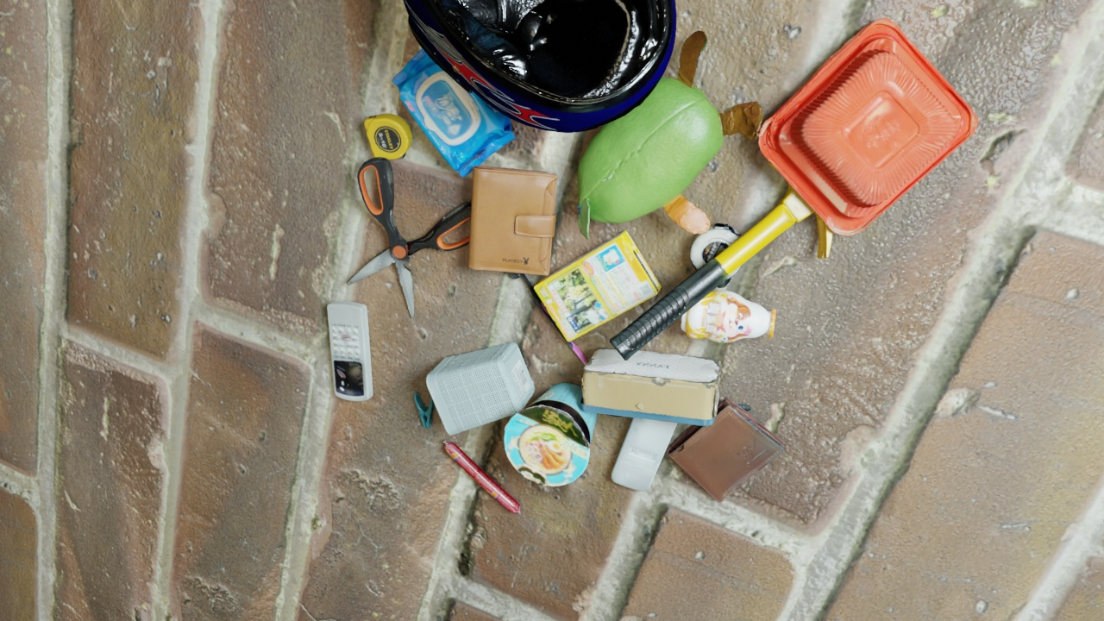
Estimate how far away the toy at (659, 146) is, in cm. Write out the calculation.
Endpoints: (703, 33), (583, 235)
True span ≈ 26.7 cm
Span in pixels = √((703 - 583)² + (235 - 33)²) = 235 px
Focal length ≈ 790 px
Depth = focal length × true span / span in pixels = 790 × 26.7 / 235 = 89.8 cm
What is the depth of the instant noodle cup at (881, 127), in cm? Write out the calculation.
Endpoints: (794, 191), (934, 66)
True span ≈ 19.6 cm
Span in pixels = √((934 - 794)² + (191 - 66)²) = 188 px
Depth = focal length × true span / span in pixels = 790 × 19.6 / 188 = 82.4 cm
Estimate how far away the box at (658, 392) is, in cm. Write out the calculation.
Endpoints: (581, 377), (718, 393)
True span ≈ 17.4 cm
Span in pixels = √((718 - 581)² + (393 - 377)²) = 138 px
Depth = focal length × true span / span in pixels = 790 × 17.4 / 138 = 99.6 cm
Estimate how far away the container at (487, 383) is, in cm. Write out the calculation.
Endpoints: (434, 403), (529, 371)
True span ≈ 13.5 cm
Span in pixels = √((529 - 434)² + (403 - 371)²) = 100 px
Depth = focal length × true span / span in pixels = 790 × 13.5 / 100 = 106.7 cm
